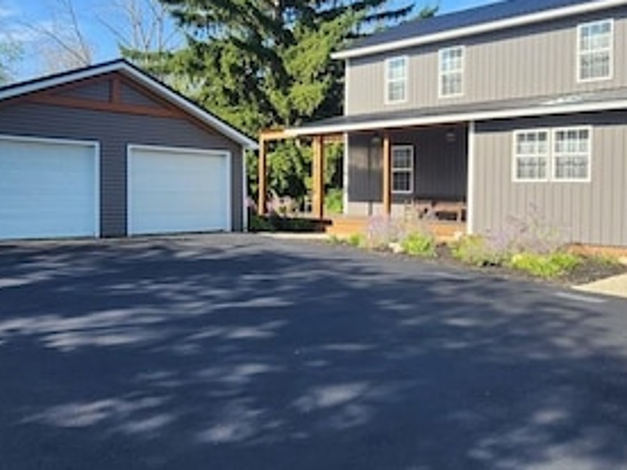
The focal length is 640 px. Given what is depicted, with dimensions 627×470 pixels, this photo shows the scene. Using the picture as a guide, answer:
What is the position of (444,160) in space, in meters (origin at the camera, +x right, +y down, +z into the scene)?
(3.62, -2.05, 17.12)

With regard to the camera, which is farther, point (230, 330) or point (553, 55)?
point (553, 55)

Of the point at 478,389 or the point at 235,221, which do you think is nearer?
the point at 478,389

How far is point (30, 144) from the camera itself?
1442cm

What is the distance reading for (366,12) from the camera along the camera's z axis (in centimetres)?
2615

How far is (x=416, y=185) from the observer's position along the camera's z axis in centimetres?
1790

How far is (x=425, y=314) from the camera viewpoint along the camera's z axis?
286 inches

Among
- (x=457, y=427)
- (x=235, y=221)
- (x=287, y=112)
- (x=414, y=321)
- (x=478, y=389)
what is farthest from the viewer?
(x=287, y=112)

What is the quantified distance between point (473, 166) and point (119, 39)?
23641mm

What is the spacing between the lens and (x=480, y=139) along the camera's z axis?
13968 millimetres

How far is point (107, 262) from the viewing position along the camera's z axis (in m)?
11.5

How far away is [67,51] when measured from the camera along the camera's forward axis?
111ft

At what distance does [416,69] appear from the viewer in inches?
701

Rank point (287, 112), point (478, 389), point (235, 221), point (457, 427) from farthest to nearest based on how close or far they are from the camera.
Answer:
point (287, 112)
point (235, 221)
point (478, 389)
point (457, 427)

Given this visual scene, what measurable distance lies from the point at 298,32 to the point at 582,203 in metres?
16.5

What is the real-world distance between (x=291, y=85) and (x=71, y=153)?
12.0 meters

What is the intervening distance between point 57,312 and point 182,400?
3.47 m

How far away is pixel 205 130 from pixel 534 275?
10.1 m

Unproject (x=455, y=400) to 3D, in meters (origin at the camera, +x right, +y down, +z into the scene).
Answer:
(1.00, 1.14, 4.40)

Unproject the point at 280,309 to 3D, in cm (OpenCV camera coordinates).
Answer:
(-34, 84, 743)

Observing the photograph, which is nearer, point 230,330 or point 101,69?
point 230,330

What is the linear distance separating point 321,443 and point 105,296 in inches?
207

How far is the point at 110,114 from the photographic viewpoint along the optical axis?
15.4 meters
